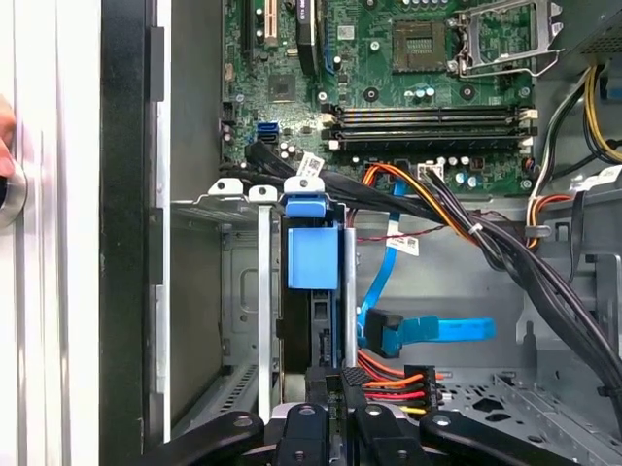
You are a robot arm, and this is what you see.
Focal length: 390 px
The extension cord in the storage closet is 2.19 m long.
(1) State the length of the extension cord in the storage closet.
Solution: 2.19 m
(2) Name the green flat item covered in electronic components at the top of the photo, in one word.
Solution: Motherboard
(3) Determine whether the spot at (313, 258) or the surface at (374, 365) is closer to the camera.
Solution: the spot at (313, 258)
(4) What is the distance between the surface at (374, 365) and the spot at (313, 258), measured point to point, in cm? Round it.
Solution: 9 cm
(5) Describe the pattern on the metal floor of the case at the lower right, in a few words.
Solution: Perforated with small holes
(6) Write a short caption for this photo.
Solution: Robot gripper inside an open desktop computer
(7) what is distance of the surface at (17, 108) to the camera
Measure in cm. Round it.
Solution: 35 cm
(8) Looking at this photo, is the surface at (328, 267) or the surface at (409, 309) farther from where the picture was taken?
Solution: the surface at (409, 309)
